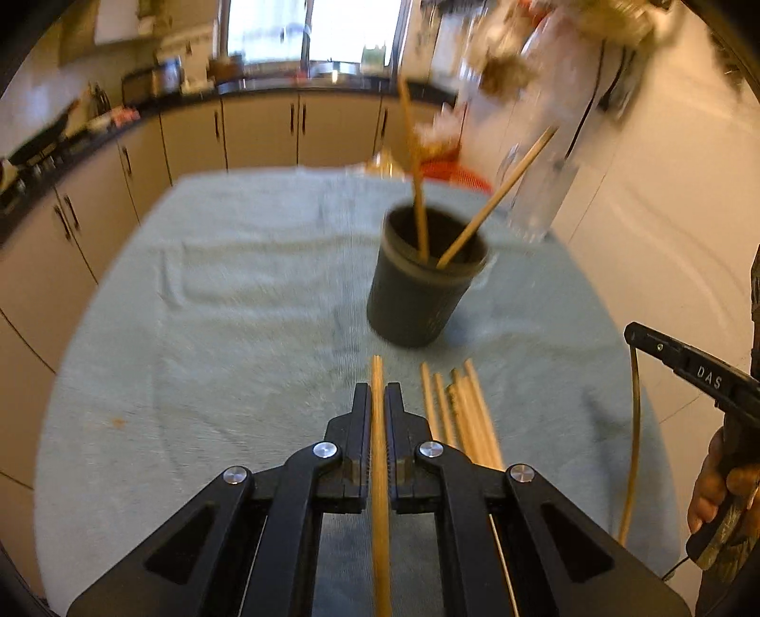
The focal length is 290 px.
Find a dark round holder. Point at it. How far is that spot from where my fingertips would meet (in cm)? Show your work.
Where the fingertips would meet: pixel (377, 392), depth: about 13.1 cm
Dark round holder: pixel (413, 301), depth: about 21.1 cm
Ahead = object depth - fingertip depth = 21.1 - 13.1 = 8.0 cm
Right of the fingertips: about 2.5 cm
Down from the fingertips: about -4.6 cm
Total distance = sqrt(ahead^2 + right^2 + down^2) = sqrt(8.0^2 + 2.5^2 + (-4.6)^2) = 9.6 cm
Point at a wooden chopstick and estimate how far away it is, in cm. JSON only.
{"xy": [473, 226], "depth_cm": 20.6}
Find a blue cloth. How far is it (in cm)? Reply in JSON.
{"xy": [220, 343], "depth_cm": 22.6}
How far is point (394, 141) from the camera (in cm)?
121.6
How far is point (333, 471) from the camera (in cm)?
6.9
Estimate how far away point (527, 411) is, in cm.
23.0
